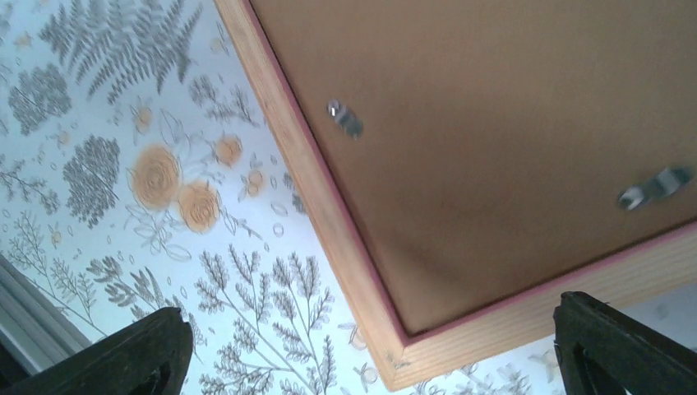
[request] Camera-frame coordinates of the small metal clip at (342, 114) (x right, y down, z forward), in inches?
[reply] [-0.1, -1.6, 6.8]
